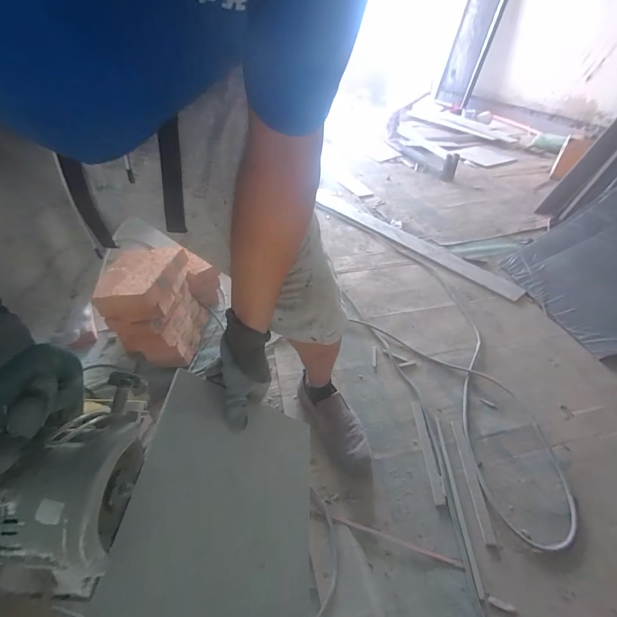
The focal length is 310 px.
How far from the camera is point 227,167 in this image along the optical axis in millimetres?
398

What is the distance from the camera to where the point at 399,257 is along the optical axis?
4.459 ft

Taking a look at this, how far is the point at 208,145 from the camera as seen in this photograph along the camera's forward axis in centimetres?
39.0

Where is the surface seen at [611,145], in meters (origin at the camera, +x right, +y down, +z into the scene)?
(1.199, -0.646, 1.242)

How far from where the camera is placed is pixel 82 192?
403mm

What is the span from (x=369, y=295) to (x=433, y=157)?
152.2 centimetres

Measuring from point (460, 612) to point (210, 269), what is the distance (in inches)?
41.58

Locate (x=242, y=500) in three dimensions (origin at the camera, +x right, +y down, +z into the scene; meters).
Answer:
(-0.105, 0.303, 0.493)

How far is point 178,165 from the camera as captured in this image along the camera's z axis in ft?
1.307

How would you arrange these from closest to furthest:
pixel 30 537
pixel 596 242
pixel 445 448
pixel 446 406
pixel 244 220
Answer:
1. pixel 30 537
2. pixel 244 220
3. pixel 445 448
4. pixel 446 406
5. pixel 596 242

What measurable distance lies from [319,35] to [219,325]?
89.2cm

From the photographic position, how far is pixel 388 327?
3.449 ft

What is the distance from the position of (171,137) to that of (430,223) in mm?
1428

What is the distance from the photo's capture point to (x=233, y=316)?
0.422 meters

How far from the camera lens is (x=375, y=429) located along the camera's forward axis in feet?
2.550

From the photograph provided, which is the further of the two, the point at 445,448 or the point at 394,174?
the point at 394,174

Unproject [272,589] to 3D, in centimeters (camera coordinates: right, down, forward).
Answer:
(-5.2, 40.2, 44.9)

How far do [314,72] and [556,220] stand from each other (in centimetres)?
162.7

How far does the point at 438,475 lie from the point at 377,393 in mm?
234

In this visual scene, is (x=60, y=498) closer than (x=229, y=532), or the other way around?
(x=60, y=498)

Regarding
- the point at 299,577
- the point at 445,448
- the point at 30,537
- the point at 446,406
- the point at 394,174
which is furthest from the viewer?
the point at 394,174

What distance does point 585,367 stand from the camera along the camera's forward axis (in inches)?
37.78
